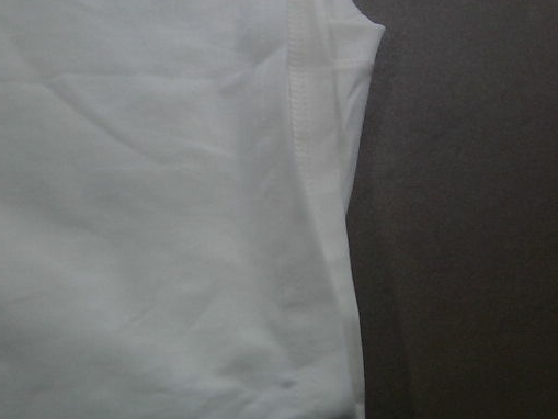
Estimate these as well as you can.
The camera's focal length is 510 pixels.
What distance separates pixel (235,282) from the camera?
21.4 centimetres
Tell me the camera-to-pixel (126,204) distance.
22.3 centimetres
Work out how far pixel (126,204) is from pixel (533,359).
18.5 centimetres
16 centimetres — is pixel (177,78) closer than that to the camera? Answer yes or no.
No
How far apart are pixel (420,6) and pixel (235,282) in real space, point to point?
17.7 centimetres
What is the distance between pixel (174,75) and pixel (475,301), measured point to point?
17.3 centimetres
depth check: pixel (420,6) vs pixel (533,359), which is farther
Pixel (420,6)
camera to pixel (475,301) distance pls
22.1 centimetres
